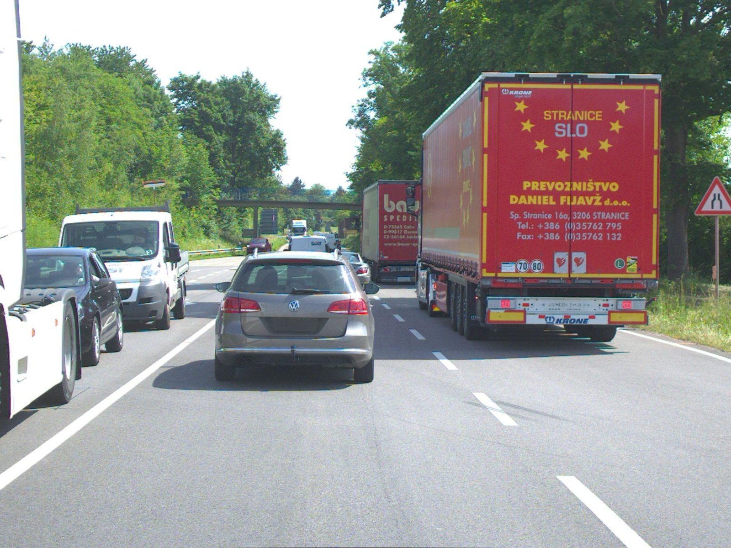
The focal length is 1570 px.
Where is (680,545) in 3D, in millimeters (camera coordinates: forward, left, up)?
(8203, -1647, -1408)

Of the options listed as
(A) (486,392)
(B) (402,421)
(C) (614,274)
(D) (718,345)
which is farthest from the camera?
(D) (718,345)

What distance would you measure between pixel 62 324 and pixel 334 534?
5.61 metres

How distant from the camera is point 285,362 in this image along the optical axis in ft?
53.0

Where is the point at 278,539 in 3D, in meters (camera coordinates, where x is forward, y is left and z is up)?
(8.32, 0.46, -1.40)

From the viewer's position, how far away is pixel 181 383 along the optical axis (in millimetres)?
17200

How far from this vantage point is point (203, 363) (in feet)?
66.0

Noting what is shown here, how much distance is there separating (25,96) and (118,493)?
149 inches

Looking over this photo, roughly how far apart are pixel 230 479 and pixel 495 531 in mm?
2308

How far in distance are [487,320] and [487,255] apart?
4.39ft

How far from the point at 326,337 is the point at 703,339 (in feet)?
37.4

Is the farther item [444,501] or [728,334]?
[728,334]

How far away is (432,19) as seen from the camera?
201ft

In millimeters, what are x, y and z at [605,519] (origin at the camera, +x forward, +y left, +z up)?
(8866, -1357, -1382)

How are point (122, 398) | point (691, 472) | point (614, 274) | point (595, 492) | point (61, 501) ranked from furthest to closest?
point (614, 274)
point (122, 398)
point (691, 472)
point (595, 492)
point (61, 501)

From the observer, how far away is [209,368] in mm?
19344

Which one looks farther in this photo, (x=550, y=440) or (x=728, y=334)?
(x=728, y=334)

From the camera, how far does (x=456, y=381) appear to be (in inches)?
711

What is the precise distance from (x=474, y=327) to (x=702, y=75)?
1483 cm

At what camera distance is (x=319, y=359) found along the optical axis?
1601 centimetres

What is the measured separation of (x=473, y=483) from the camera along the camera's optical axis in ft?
33.7

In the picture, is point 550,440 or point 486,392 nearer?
point 550,440

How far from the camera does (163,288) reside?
2736 centimetres
